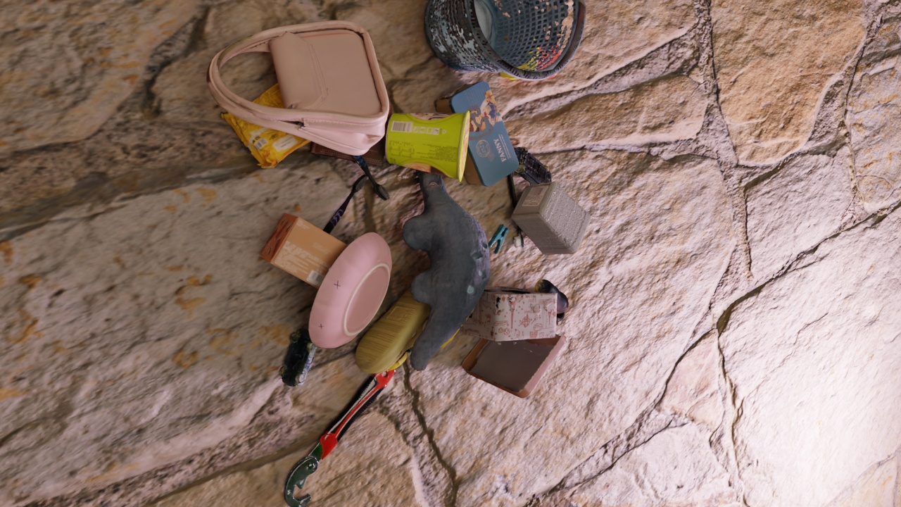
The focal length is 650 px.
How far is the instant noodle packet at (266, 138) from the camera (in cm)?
93.6
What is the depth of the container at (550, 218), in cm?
119.3
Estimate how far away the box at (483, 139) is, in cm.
112.2
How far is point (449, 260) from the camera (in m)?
0.991
